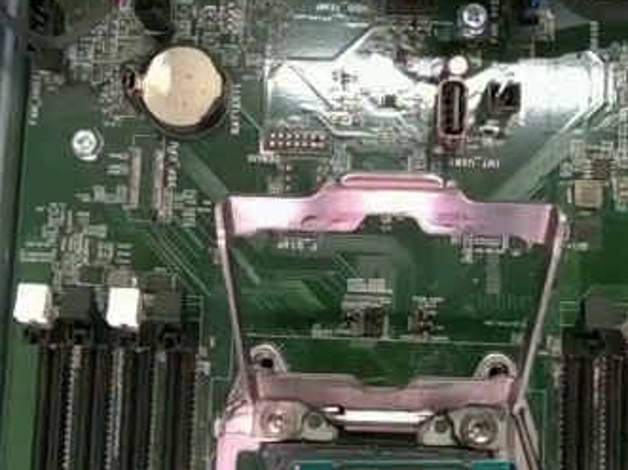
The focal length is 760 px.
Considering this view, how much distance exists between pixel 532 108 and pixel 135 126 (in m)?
0.099

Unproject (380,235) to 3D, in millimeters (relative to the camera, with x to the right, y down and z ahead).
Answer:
(16, 0, 183)

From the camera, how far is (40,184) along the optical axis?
0.623 feet

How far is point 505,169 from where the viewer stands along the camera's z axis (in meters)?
0.183

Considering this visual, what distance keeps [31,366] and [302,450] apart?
69mm

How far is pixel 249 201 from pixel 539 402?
0.297 feet

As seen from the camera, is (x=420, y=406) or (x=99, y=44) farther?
(x=99, y=44)

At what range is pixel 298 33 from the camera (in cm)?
19.1

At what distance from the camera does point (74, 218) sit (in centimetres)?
18.8

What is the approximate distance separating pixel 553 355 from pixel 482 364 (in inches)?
0.67

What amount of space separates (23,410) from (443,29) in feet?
0.451

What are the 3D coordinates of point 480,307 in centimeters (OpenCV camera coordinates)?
(4.0, 1.8, 18.0)

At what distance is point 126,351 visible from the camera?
0.179 metres

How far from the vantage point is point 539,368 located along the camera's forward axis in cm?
17.6

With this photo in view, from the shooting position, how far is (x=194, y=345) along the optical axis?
0.181m

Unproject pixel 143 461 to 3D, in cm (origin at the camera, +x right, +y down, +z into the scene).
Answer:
(-4.0, 5.3, 17.8)

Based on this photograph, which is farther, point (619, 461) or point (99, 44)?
point (99, 44)

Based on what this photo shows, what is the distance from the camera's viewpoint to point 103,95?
0.192 m

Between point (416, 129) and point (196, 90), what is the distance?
0.178ft

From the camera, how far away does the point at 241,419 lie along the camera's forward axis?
0.177 metres
